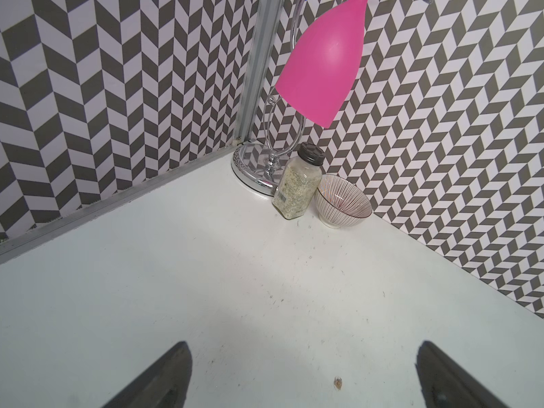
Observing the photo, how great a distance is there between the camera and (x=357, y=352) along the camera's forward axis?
0.255m

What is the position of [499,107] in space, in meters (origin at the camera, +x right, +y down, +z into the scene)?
(0.401, -0.162, 0.371)

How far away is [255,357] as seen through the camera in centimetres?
22.2

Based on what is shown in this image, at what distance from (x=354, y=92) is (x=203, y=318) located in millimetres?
462

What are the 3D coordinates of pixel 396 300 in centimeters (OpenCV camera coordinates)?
(20.3, 14.7, 33.8)

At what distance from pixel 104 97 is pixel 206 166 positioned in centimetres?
15.4

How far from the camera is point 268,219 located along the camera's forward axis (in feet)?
1.252

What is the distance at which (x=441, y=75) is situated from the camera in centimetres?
39.1

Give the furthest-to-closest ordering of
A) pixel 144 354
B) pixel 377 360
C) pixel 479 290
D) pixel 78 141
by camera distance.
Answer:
pixel 479 290, pixel 78 141, pixel 377 360, pixel 144 354

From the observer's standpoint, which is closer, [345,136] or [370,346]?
[370,346]

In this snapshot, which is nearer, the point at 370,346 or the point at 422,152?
the point at 370,346

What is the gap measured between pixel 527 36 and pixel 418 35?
0.508 feet

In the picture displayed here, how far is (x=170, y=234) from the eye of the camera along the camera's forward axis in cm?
30.2

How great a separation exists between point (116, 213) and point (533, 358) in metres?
0.705

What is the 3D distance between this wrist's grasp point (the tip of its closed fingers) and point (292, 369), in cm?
16.8

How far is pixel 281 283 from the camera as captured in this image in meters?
0.296

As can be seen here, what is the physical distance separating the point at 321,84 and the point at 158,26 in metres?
0.227

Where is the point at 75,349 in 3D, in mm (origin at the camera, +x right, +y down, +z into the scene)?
(-156, 109, 196)

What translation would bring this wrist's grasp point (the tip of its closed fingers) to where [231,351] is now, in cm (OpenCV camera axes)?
(-5.0, 7.8, 13.2)

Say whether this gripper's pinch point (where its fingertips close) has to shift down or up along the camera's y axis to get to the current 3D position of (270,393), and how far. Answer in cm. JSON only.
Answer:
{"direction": "down", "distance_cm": 10.8}

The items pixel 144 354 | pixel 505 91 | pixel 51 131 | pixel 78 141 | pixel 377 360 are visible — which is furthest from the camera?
pixel 505 91

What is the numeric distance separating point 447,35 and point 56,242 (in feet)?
1.966

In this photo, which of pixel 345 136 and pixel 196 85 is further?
pixel 345 136

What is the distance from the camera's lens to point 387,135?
466mm

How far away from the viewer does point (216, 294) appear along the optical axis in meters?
0.260

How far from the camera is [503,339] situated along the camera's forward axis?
346 millimetres

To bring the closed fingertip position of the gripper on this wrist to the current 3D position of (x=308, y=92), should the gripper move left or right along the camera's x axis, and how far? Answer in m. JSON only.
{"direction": "right", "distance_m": 0.033}
